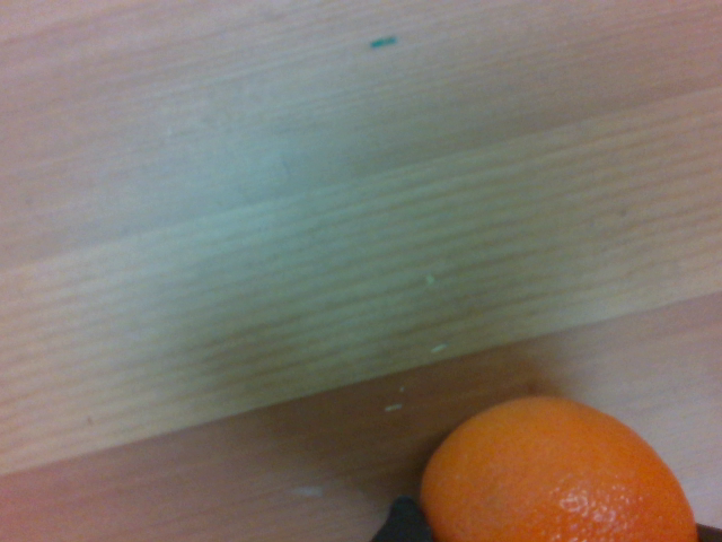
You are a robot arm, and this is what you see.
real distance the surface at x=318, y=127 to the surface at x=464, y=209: 32 mm
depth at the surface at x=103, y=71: 125 mm
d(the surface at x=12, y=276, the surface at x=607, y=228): 114 mm
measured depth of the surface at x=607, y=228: 135 mm
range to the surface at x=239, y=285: 132 mm
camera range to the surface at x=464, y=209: 133 mm
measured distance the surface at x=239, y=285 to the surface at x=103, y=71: 46 mm
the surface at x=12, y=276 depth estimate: 129 mm
